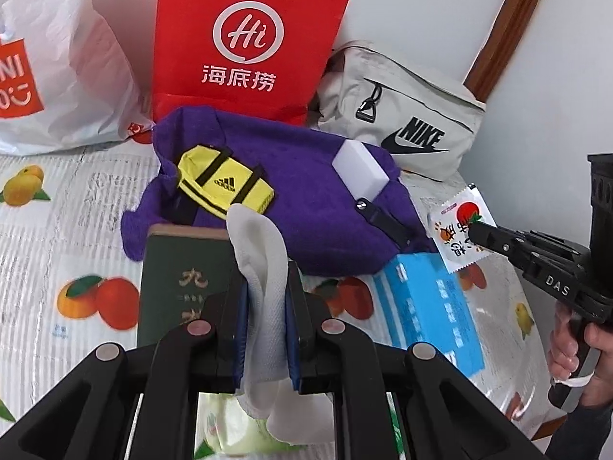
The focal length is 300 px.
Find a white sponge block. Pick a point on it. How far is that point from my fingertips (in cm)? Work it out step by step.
Where the fingertips would meet: at (262, 272), depth ~ 13.1 cm
White sponge block: at (360, 173), depth ~ 38.8 cm
Ahead = object depth - fingertip depth = 38.8 - 13.1 = 25.7 cm
Right of the fingertips ~ 13.3 cm
Down from the fingertips ~ -6.4 cm
Distance = sqrt(ahead**2 + right**2 + down**2) = sqrt(25.7**2 + 13.3**2 + (-6.4)**2) = 29.6 cm
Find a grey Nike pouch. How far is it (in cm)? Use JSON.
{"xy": [404, 115], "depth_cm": 42.7}
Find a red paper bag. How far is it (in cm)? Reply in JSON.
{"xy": [249, 28], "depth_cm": 31.6}
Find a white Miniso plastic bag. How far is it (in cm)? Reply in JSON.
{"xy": [36, 28], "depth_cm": 17.9}
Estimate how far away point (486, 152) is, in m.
0.601
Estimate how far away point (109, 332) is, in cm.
21.6
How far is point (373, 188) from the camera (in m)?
0.380
